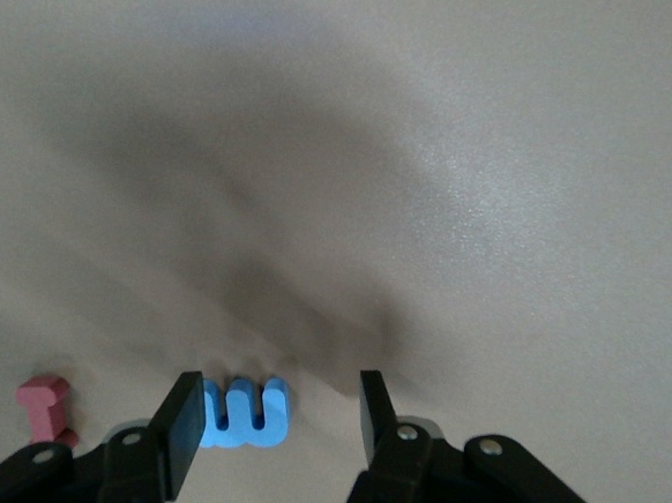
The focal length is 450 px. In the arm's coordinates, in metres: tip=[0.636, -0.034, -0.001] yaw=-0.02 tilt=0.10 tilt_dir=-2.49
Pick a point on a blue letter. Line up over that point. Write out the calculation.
Blue letter: at (244, 413)
Where the gripper would land: (281, 390)
Offset right in the image ≈ -0.014 m
Offset up in the image ≈ -0.008 m
Image right, in the arm's axes = (cos(yaw), sin(yaw)) = (cos(-0.02), sin(-0.02)) = (1.000, -0.020)
Image up, in the arm's axes = (-sin(yaw), cos(yaw)) = (0.020, 1.000)
Move = offset right × image right + offset up × image up = -0.014 × (1.000, -0.020) + (-0.008) × (0.020, 1.000) = (-0.014, -0.008) m
Target = tip + move = (0.636, -0.034) + (-0.014, -0.008) = (0.622, -0.042) m
Distance to move = √((-0.014)² + (-0.008)²) = 0.016 m
Already lined up (within 0.02 m)? 0.016 < 0.02, so yes
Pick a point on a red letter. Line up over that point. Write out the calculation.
Red letter: at (45, 405)
Where the gripper would land: (281, 390)
Offset right in the image ≈ -0.090 m
Offset up in the image ≈ -0.008 m
Image right, in the arm's axes = (cos(yaw), sin(yaw)) = (cos(-0.02), sin(-0.02)) = (1.000, -0.020)
Image up, in the arm's axes = (-sin(yaw), cos(yaw)) = (0.020, 1.000)
Move = offset right × image right + offset up × image up = -0.090 × (1.000, -0.020) + (-0.008) × (0.020, 1.000) = (-0.090, -0.006) m
Target = tip + move = (0.636, -0.034) + (-0.090, -0.006) = (0.546, -0.040) m
Distance to move = √((-0.090)² + (-0.006)²) = 0.090 m
Already lined up (within 0.02 m)? 0.090 ≥ 0.02, so no
